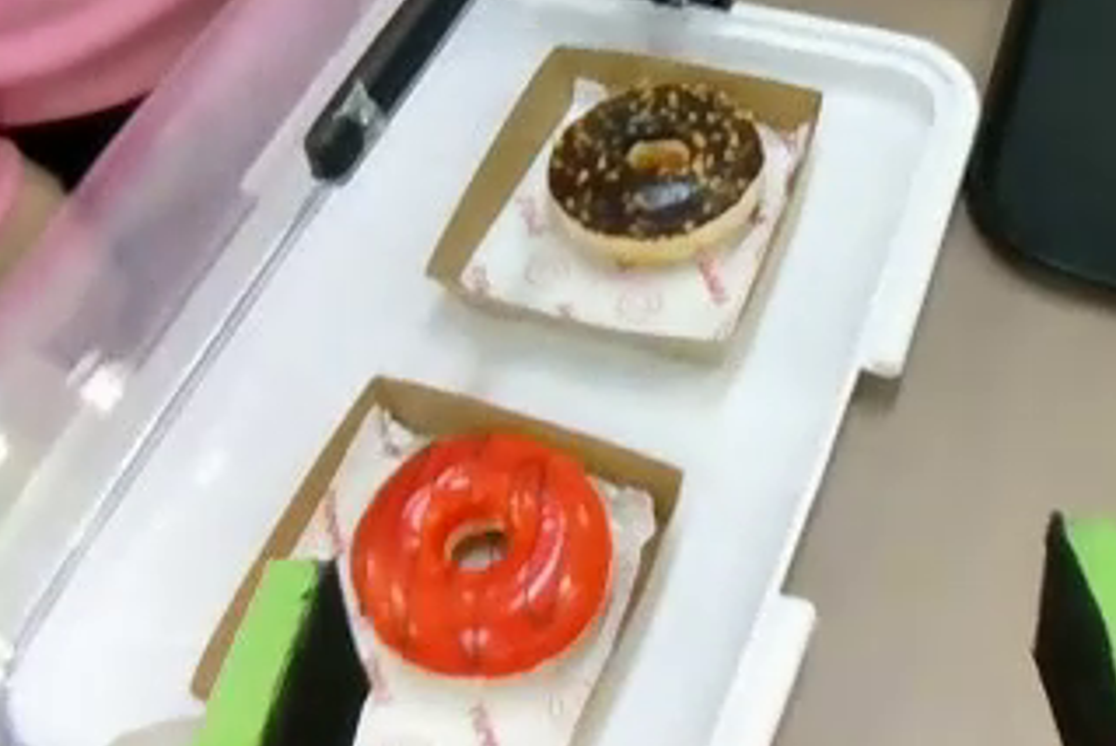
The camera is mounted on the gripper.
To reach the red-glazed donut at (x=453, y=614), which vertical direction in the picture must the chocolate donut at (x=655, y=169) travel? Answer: down
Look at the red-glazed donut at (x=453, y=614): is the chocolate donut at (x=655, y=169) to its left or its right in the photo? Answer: right
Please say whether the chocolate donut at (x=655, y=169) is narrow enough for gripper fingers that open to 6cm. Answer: nope
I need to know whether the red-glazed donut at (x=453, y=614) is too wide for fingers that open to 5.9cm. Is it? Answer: yep
